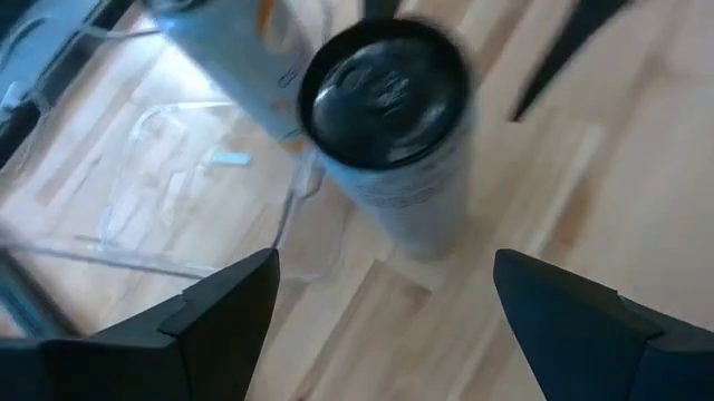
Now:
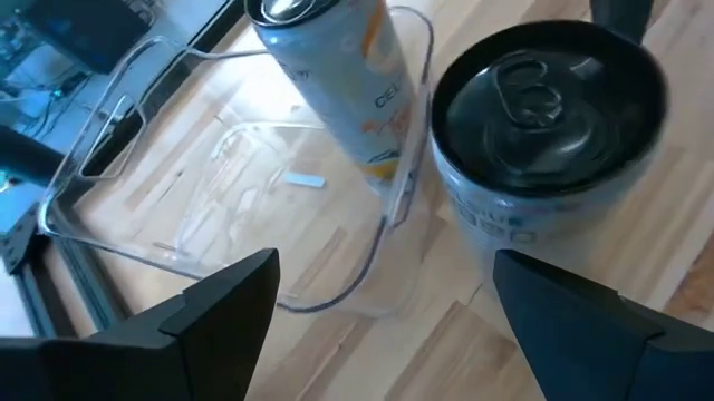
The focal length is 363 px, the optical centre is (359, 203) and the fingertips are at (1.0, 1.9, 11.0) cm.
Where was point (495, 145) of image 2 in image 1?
[360, 133]
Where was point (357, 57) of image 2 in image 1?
[253, 40]
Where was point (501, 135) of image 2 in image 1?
[362, 124]
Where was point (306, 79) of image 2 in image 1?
[209, 62]
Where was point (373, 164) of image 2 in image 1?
[289, 139]
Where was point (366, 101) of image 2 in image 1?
[270, 82]
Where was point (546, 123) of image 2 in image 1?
[395, 103]
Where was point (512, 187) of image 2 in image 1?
[383, 162]
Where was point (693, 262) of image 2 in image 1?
[561, 208]
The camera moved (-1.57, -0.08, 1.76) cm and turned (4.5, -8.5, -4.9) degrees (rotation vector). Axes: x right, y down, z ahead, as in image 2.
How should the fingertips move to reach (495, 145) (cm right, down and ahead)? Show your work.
Same point in image 1: (360, 133)
Lens distortion: small
Without the rotation = (360, 133) rotated by (-4.5, 8.5, 4.9) degrees = (419, 164)
Disparity in x = 419 − 495 = -76 px
Pixels from centre = 419 − 359 = 60 px
Depth = (focal length × move right − pixels from centre × move ahead) / disparity = (363 × (-1.57) − 60 × 1.76) / (-76) = (-569.91 − 105.6) / (-76) = -675.51 / (-76) = 8.9 cm
Right of the camera = (x − centre x) × depth / focal length = (495 − 359) × 8.9 / 363 = 3.3 cm
Down from the camera = (y − centre y) × depth / focal length = (145 − 203) × 8.9 / 363 = -1.4 cm
From the fingertips = (right, down, depth) − fingertips = (3.3, -1.4, 8.9) − (1.0, 1.9, 11.0) = (2.3, -3.3, -2.1) cm
Would the fingertips close on that exact spot? no
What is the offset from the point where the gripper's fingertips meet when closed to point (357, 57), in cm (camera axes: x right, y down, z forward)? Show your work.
Same point in image 1: (253, 40)
Lens distortion: small
Without the rotation = (253, 40) rotated by (-4.5, 8.5, 4.9) degrees = (324, 72)
Disparity in x = 324 − 357 = -33 px
Pixels from centre = 324 − 359 = -35 px
Depth = (focal length × move right − pixels from centre × move ahead) / disparity = (363 × (-1.57) − (-35) × 1.76) / (-33) = (-569.91 − (-61.6)) / (-33) = -508.31 / (-33) = 15.4 cm
Right of the camera = (x − centre x) × depth / focal length = (357 − 359) × 15.4 / 363 = -0.1 cm
Down from the camera = (y − centre y) × depth / focal length = (57 − 203) × 15.4 / 363 = -6.2 cm
From the fingertips = (right, down, depth) − fingertips = (-0.1, -6.2, 15.4) − (1.0, 1.9, 11.0) = (-1.1, -8.1, 4.4) cm
Would the fingertips close on that exact spot? no
